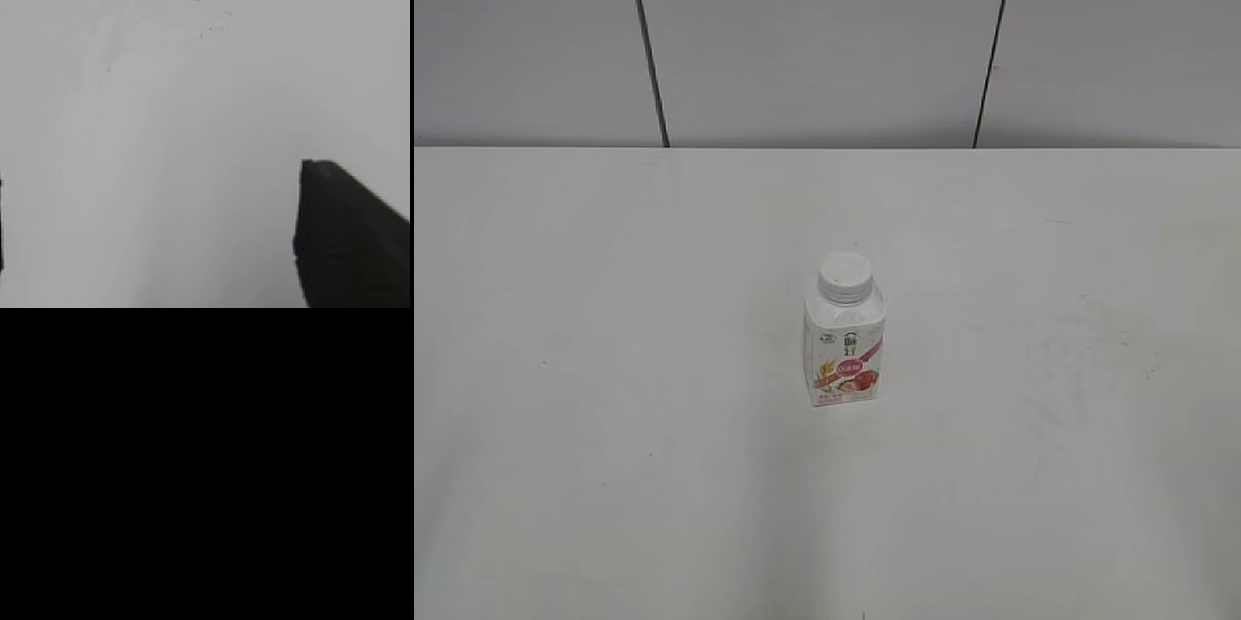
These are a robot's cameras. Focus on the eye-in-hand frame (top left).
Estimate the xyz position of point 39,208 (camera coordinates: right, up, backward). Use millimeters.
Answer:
(-97, -32, -352)

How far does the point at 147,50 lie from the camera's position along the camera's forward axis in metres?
0.417

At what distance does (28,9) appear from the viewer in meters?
0.433

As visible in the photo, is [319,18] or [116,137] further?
[319,18]

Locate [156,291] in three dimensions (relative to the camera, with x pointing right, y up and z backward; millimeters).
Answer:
(-26, -73, -331)

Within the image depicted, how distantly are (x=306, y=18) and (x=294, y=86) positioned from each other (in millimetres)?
63

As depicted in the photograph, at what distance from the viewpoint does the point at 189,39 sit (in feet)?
1.389

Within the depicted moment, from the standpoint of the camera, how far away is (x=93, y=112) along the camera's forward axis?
0.387 meters

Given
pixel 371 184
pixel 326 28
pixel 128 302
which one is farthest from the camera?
pixel 326 28

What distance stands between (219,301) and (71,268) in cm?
8.2

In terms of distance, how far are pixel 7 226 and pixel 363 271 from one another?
11.26 inches

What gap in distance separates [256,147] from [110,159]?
0.300 ft

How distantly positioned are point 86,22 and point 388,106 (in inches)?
8.56

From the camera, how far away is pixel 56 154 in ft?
1.215

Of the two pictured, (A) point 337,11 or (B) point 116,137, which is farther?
(A) point 337,11

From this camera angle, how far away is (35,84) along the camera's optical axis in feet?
1.304

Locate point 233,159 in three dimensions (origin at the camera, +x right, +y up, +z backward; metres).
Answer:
(0.017, -0.003, -0.374)

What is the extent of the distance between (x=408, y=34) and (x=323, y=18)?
0.191 feet

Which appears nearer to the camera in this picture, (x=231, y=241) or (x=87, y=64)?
(x=231, y=241)

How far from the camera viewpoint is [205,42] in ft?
1.386

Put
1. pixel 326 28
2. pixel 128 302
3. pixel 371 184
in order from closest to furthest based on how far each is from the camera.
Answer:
pixel 128 302
pixel 371 184
pixel 326 28

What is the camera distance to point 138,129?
38.2cm

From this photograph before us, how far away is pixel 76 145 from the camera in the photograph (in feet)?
1.228
